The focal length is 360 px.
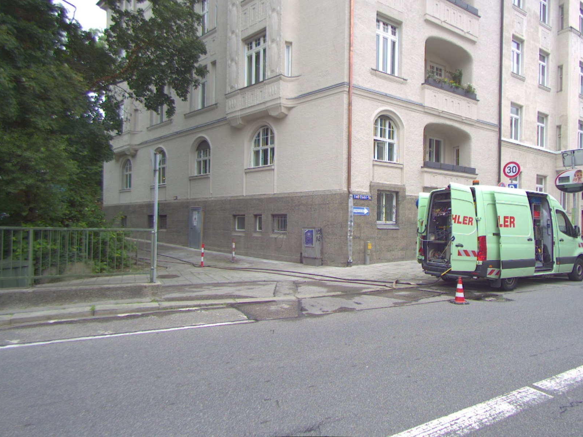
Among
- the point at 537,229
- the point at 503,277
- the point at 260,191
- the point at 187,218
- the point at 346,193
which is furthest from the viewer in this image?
the point at 187,218

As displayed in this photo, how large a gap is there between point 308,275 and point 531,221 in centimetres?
680

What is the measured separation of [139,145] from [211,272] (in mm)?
16834

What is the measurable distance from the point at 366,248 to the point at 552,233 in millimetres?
6052

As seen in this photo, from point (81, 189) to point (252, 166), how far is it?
6.87 m

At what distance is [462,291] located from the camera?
7.29 m

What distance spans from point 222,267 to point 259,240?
3513 mm

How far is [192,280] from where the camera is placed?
34.0 ft

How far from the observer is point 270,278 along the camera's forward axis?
10.7m

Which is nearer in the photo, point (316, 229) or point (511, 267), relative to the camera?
point (511, 267)

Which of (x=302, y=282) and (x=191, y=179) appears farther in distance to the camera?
(x=191, y=179)

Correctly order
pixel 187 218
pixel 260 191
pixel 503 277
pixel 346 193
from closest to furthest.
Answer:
pixel 503 277 → pixel 346 193 → pixel 260 191 → pixel 187 218

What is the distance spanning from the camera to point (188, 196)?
2073cm

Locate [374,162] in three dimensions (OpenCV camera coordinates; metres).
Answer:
(3.34, -2.15, 14.27)

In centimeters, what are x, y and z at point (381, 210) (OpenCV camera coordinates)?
(374, -31, 1464)

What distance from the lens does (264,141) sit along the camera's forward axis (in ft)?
56.2

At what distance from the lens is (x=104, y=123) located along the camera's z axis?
49.6 feet

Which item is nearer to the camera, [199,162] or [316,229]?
[316,229]

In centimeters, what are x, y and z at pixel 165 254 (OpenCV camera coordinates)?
(-578, 157, 1688)

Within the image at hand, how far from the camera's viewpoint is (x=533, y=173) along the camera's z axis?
20355 millimetres

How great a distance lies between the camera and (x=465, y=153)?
1744cm

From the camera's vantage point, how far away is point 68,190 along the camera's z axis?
13.6 meters

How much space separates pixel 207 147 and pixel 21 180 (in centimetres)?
1094
